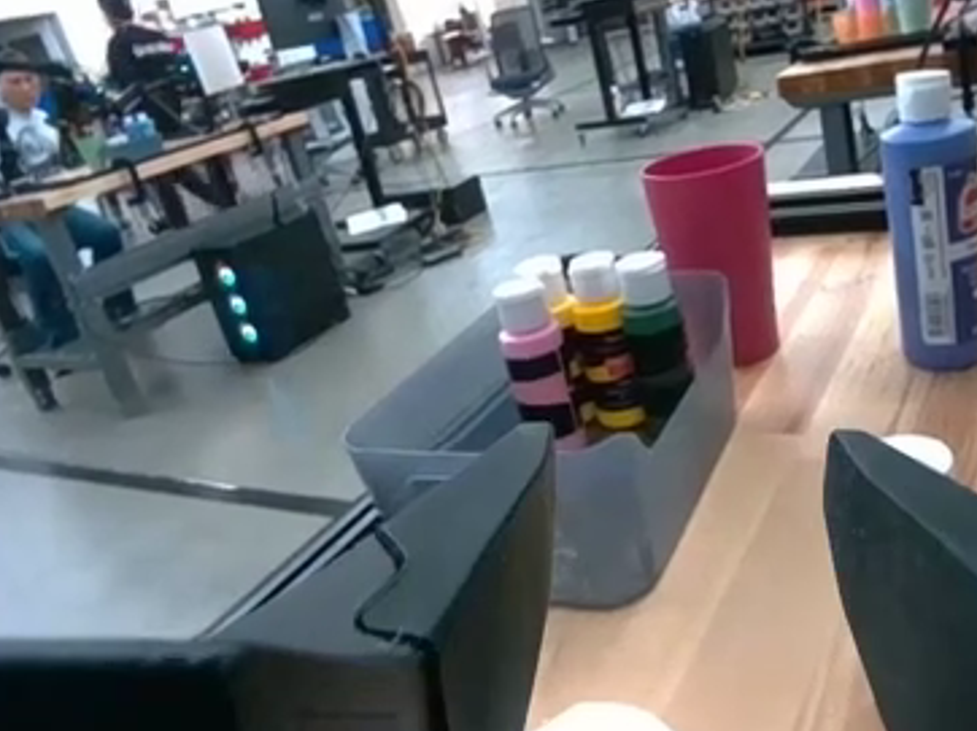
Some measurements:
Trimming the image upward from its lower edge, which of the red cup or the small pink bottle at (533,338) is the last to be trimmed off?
the red cup
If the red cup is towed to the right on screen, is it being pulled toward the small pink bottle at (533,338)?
no
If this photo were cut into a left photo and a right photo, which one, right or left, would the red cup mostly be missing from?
left
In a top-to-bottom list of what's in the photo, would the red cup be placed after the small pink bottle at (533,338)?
no
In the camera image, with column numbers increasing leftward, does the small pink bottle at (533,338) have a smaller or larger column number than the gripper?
larger
